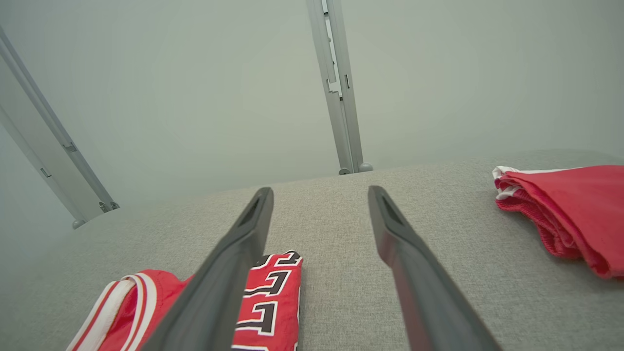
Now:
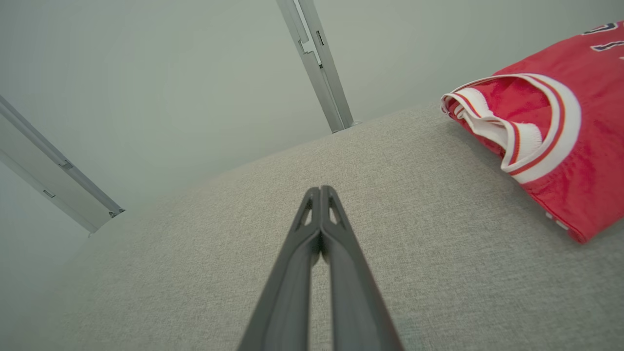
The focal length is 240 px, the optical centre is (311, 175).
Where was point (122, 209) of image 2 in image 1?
[114, 203]
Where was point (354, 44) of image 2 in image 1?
[377, 93]
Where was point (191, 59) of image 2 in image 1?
[221, 75]
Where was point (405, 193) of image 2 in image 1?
hidden
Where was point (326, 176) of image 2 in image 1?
[338, 221]
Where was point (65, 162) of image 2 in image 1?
[70, 144]
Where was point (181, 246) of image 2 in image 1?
[177, 265]
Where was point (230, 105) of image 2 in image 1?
[248, 124]
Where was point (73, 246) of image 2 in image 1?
[55, 231]
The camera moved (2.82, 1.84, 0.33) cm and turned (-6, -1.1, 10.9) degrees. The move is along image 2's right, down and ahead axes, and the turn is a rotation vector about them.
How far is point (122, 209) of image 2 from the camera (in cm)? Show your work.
Match in image 1: (114, 203)
Lens distortion: small
Corrected for the turn = (114, 203) rotated by (6, 1.1, -10.9) degrees = (131, 213)
Disparity in x = 131 - 122 = 9 px, too small to triangulate
Depth ≈ 102.8 cm
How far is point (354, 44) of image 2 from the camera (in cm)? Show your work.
Match in image 1: (377, 93)
Lens distortion: small
Corrected for the turn = (377, 93) rotated by (6, 1.1, -10.9) degrees = (365, 51)
Disparity in x = 365 - 354 = 11 px
Pixels from centre = 365 - 311 = 54 px
Depth = (focal length * move right - pixels from centre * move ahead) / disparity = (240 * 2.82 - 54 * 0.33) / 11 = (676.8 - 17.82) / 11 = 658.98 / 11 = 59.9 cm
